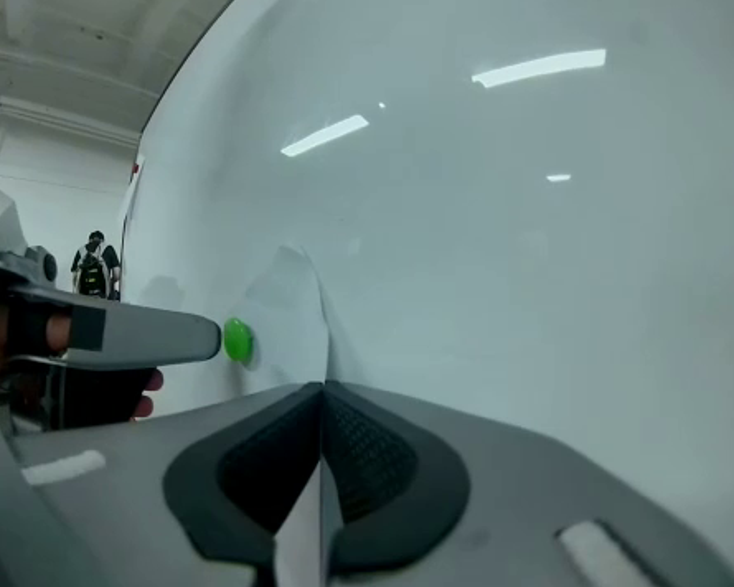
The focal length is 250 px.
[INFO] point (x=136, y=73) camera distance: 145.0 centimetres
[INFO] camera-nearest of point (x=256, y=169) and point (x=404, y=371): point (x=404, y=371)
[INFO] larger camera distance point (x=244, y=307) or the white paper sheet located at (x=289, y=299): point (x=244, y=307)
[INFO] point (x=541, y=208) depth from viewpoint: 7.5 centimetres
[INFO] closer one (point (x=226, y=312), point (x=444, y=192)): point (x=444, y=192)
